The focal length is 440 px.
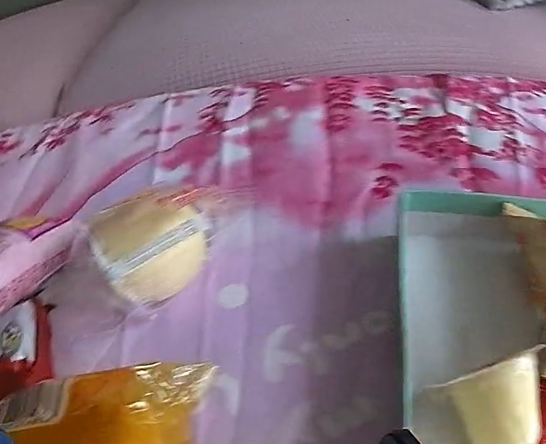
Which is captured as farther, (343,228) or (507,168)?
(507,168)

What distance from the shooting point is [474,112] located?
0.31 meters

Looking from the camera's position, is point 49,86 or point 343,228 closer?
point 343,228

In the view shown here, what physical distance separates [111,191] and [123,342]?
11.9 centimetres

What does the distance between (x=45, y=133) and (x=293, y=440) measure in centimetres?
33.6

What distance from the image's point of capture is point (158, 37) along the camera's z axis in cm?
46.1

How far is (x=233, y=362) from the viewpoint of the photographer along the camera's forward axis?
186mm

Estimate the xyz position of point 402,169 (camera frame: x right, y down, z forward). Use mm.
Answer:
(82, -35, 268)

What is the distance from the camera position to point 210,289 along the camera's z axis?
0.21 metres

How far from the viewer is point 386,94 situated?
1.111 ft

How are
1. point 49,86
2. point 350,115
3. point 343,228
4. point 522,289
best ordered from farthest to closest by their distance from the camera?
point 49,86 → point 350,115 → point 343,228 → point 522,289

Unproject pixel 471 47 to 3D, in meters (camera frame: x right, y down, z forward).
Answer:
(0.205, -0.181, 0.386)

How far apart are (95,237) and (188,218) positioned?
1.67 inches

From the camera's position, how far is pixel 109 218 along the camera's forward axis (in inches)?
7.33

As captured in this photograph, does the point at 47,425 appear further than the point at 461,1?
No

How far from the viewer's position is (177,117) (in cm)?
33.7

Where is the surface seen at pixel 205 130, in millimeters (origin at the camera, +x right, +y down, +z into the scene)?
(-48, -69, 318)

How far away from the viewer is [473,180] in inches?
10.17

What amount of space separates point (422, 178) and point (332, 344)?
0.421 ft

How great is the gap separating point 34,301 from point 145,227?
0.08 metres

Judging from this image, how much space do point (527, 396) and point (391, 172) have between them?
0.536 feet

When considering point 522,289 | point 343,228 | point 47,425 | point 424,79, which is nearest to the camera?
point 47,425

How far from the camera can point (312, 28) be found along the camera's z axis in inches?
16.68
